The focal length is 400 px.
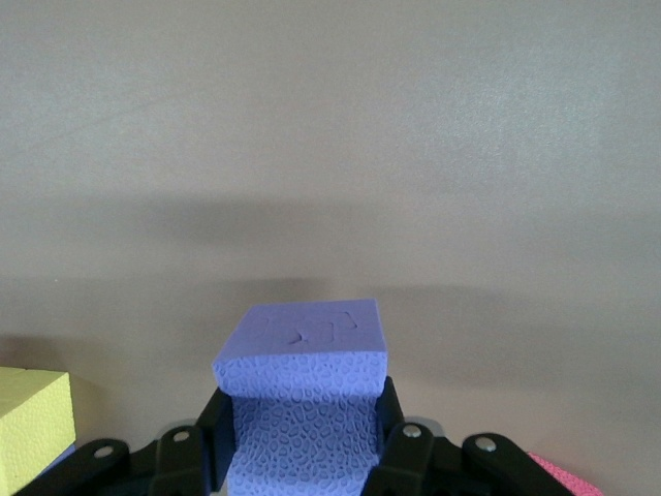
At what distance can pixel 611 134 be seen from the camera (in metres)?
0.239

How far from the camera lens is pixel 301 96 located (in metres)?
0.251

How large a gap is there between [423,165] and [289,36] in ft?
0.377

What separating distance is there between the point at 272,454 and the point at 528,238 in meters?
0.203

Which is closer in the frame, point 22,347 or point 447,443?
point 447,443

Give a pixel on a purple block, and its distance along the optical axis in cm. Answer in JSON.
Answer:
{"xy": [304, 377], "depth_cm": 13.6}

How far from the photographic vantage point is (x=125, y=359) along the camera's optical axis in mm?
297

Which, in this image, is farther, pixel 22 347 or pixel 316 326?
pixel 22 347

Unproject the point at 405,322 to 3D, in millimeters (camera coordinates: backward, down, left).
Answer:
(-273, 50, -49)

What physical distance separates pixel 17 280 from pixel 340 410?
28.2cm

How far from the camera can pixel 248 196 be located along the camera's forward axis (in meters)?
0.266

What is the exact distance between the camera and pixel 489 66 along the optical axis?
0.780ft

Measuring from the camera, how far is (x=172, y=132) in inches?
10.30

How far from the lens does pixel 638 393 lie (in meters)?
0.269

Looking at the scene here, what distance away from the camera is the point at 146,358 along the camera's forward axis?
0.969 ft

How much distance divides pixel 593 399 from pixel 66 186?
39.3cm

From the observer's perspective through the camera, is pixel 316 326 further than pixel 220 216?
No

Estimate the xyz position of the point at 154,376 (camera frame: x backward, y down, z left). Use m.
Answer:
(-0.298, 0.095, 0.134)
